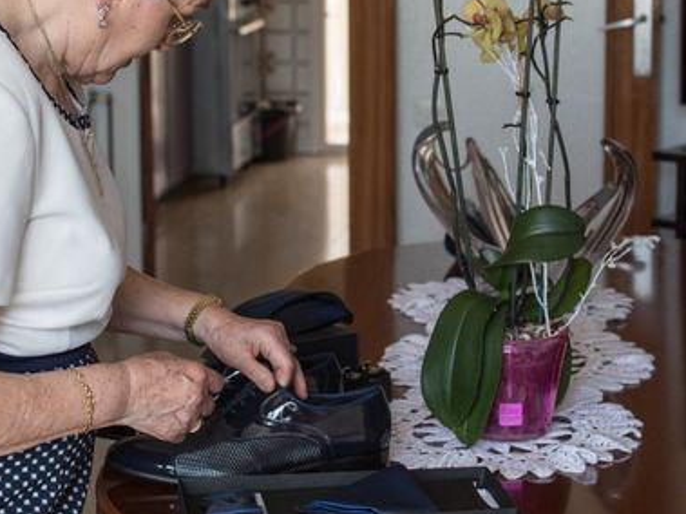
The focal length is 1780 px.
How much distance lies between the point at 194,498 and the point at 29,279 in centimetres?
27

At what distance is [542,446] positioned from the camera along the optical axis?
202cm

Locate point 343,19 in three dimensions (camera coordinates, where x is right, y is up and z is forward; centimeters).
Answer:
(0, 123, 916)

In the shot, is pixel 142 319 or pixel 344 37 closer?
pixel 142 319

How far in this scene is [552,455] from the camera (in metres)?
1.98

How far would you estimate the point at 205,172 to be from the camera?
822 cm

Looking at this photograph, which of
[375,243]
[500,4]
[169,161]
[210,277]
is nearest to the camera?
[500,4]

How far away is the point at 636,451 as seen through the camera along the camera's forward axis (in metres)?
2.03

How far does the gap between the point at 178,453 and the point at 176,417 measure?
11 centimetres

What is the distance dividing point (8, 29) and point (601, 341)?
116cm

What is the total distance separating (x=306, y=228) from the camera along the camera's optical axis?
7.20m

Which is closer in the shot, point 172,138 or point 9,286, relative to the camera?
point 9,286

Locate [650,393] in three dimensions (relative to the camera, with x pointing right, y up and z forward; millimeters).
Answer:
(390, -173, 2281)

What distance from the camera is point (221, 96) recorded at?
8058 millimetres

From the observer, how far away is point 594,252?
2.50m

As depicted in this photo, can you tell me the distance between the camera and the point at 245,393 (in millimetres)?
1917

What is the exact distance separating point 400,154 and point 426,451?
3.28 m

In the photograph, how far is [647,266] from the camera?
311 centimetres

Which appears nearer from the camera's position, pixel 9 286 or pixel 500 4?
pixel 9 286

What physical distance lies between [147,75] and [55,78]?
3.76 m

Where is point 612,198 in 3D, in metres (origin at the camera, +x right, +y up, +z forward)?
(0.38, 0.08, 2.51)

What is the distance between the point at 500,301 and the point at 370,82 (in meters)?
3.23

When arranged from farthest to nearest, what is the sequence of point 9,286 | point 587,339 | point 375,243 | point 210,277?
1. point 210,277
2. point 375,243
3. point 587,339
4. point 9,286
